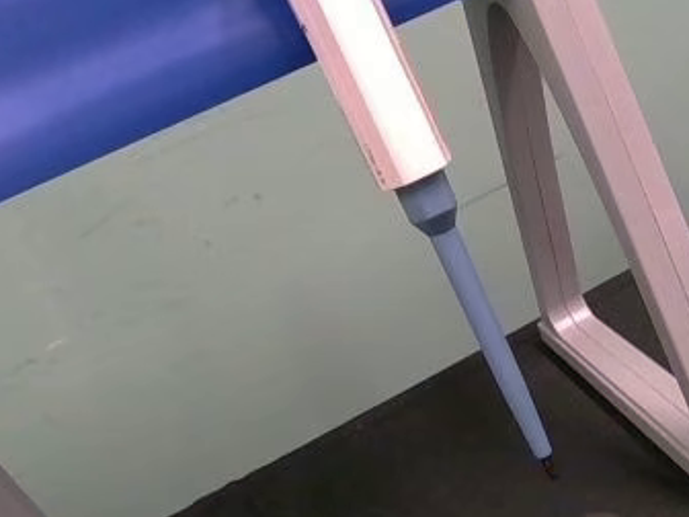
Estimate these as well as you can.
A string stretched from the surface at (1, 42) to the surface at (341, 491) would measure 236 mm.
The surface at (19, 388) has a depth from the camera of 664 mm.
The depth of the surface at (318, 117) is 655 mm.
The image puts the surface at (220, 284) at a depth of 678 mm.
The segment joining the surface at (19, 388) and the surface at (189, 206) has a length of 199 mm.
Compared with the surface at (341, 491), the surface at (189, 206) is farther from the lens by 278 mm.
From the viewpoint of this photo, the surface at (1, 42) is 257 mm away.
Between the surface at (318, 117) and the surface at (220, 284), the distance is 158 mm.
